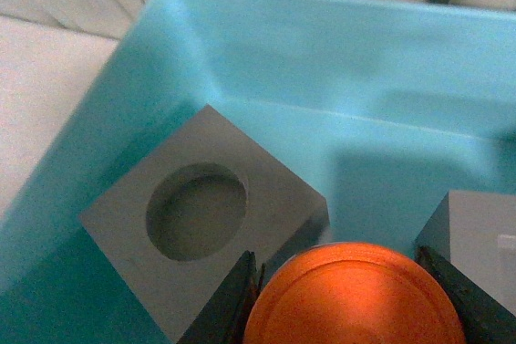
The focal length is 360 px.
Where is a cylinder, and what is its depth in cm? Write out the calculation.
Position in the image: (356, 317)
Opposite edges: (249, 316), (458, 316)
Span in pixels = 458 - 249 = 209 px
Actual span ~ 4.4 cm
Depth = focal length * actual span / span in pixels = 360 * 4.4 / 209 = 7.6 cm
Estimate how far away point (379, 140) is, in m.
0.28
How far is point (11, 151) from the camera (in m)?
0.32
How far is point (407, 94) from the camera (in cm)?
24.8
